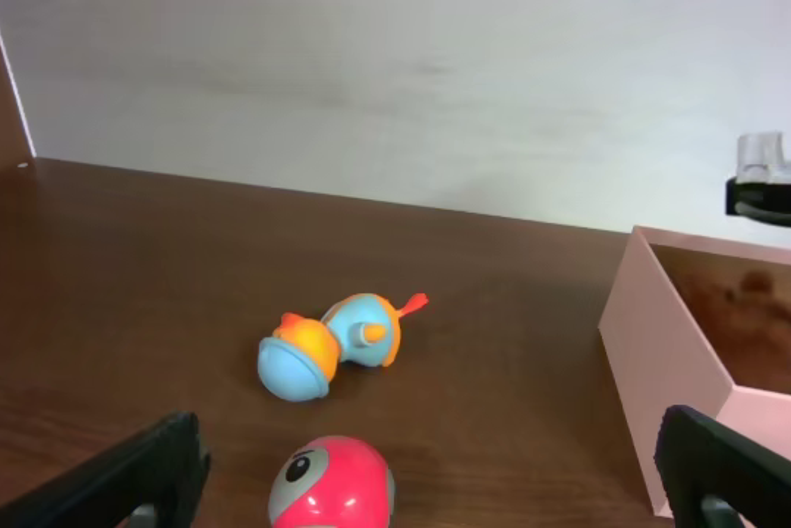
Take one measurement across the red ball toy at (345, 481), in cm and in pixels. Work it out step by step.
True size ≈ 5.6 cm
Edges: (274, 481), (393, 481)
Size in the image = 393 - 274 = 119 px
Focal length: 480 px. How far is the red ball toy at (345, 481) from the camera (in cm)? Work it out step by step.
Depth = focal length × true size / size in the image = 480 × 5.6 / 119 = 22.6 cm
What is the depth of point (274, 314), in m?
0.401
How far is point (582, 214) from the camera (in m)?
0.626
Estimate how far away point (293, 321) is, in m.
0.319
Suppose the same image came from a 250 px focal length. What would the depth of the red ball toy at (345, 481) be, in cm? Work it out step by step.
Depth = focal length × true size / size in the image = 250 × 5.6 / 119 = 11.8 cm
